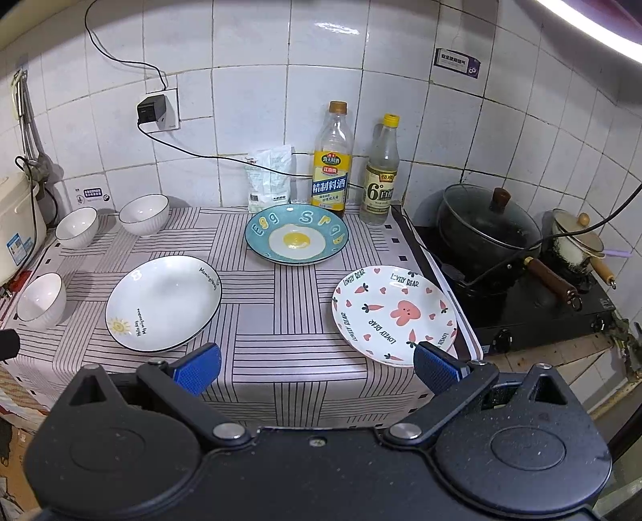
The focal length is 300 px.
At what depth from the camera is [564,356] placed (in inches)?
21.69

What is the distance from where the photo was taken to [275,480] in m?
0.04

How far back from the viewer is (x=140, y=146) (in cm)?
54.7

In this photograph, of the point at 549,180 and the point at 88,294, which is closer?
the point at 88,294

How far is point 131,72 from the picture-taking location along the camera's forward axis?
42.1cm

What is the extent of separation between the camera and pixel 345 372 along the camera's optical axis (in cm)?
39.2

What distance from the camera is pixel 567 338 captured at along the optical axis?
22.73 inches

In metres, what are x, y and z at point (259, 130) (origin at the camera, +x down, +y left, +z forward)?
(-0.318, 0.122, 0.571)

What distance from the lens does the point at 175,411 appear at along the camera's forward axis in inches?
2.47

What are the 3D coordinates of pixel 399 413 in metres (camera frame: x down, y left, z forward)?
(0.240, -0.149, 0.480)

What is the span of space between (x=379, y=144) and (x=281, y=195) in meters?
0.24

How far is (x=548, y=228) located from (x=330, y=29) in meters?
0.90

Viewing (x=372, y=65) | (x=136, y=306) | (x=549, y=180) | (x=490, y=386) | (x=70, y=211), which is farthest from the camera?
(x=549, y=180)

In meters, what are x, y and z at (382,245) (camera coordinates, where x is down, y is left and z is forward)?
(-0.070, -0.139, 0.610)

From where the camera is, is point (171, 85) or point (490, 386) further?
point (171, 85)

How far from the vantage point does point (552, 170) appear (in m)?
0.65

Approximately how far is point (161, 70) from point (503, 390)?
69.8cm

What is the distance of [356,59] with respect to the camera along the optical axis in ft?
1.56

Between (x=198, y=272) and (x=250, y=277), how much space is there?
93mm

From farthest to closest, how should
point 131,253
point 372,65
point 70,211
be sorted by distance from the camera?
1. point 70,211
2. point 131,253
3. point 372,65

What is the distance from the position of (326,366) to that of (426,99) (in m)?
0.58

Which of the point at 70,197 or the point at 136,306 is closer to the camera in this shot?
the point at 136,306

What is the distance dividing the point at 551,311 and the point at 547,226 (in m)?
0.38
